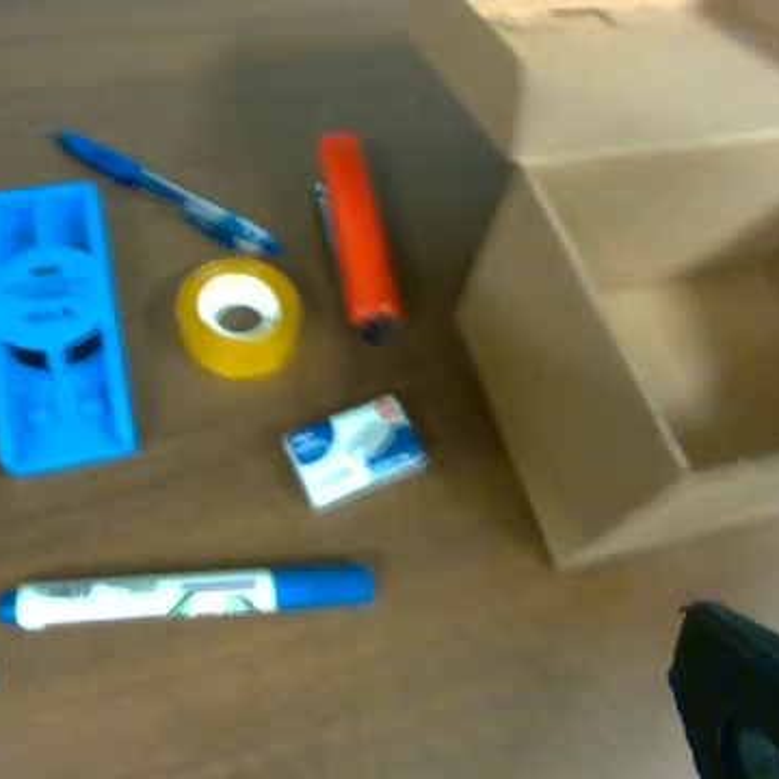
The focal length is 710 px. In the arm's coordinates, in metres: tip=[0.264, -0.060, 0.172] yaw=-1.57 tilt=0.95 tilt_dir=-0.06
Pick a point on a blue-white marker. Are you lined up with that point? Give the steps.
Blue-white marker: pixel (189, 596)
Where the gripper would land if it went straight down: (296, 717)
Gap right in the image ≈ -0.042 m
Gap up in the image ≈ 0.039 m
Image right, in the arm's axes = (cos(yaw), sin(yaw)) = (cos(-1.57), sin(-1.57)) = (0.001, -1.000)
Image up, in the arm's axes = (-sin(yaw), cos(yaw)) = (1.000, 0.001)
Move = gap right × image right + gap up × image up = -0.042 × (0.001, -1.000) + 0.039 × (1.000, 0.001) = (0.039, 0.042) m
New position = tip + move = (0.264, -0.060) + (0.039, 0.042) = (0.303, -0.018) m
Distance to move = √(0.039² + 0.042²) = 0.057 m
Lined up (within 0.02 m)? 0.057 ≥ 0.02, so no
